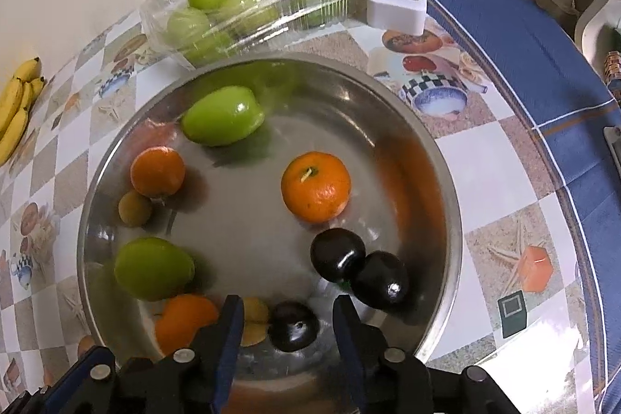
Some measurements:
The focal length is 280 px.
**Question:** Measuring horizontal pixel position from the image's left edge, is the green fruit located at <150, 268> nearer to that edge than the dark round fruit located at <337, 249>?
**Answer:** yes

**Question:** Would a gripper entering from the left border of the photo reach the green fruit located at <150, 268> sooner than one entering from the right border?
**Answer:** yes

